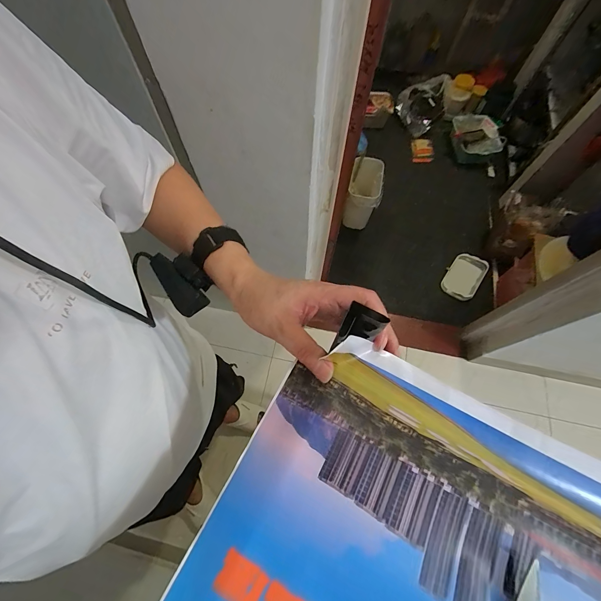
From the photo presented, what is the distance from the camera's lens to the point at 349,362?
24.6 centimetres

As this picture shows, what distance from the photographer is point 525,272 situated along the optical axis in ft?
4.21

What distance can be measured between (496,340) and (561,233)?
48.4 cm

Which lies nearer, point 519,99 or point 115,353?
point 115,353

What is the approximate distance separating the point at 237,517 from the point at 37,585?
3.098ft

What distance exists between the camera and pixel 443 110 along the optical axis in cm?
166.7

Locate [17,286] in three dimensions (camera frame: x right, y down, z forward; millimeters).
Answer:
(-158, -8, 157)

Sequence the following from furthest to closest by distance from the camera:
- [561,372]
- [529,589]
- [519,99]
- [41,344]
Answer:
[519,99], [561,372], [529,589], [41,344]

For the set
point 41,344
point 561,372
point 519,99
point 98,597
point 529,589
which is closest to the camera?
point 41,344

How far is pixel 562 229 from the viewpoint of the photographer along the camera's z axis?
1.16m

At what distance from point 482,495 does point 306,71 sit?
19.64 inches

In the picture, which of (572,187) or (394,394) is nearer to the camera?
(394,394)

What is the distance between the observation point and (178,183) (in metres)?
0.32

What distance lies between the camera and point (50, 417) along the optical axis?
0.18 metres

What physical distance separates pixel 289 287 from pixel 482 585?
0.786 feet

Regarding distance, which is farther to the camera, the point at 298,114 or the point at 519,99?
the point at 519,99

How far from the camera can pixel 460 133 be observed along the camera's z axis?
5.557 feet

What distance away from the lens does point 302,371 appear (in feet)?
0.83

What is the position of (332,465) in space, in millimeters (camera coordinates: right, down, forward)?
(23, 121, 220)

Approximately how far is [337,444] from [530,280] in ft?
4.25

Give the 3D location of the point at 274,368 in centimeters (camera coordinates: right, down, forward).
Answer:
(-12.2, 30.2, 131.6)

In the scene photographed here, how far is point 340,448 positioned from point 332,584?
0.08 metres

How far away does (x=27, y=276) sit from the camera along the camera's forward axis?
0.534 feet
